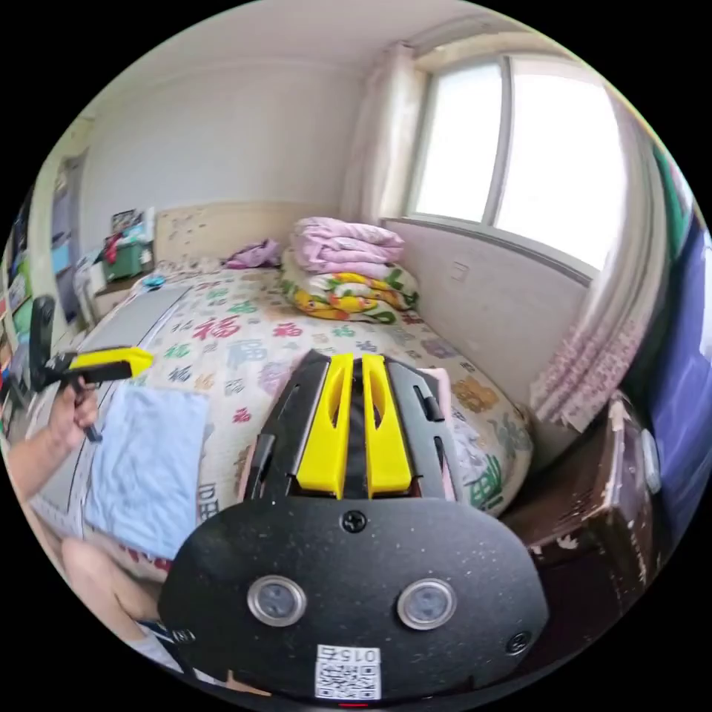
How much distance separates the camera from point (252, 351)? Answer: Looks like 0.655m.
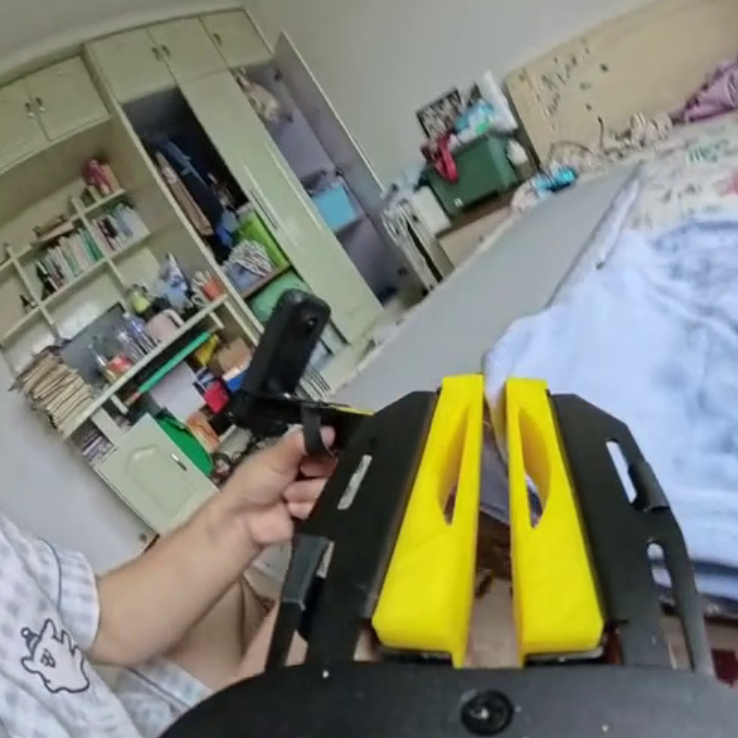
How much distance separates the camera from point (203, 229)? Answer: Looks like 2.399m.
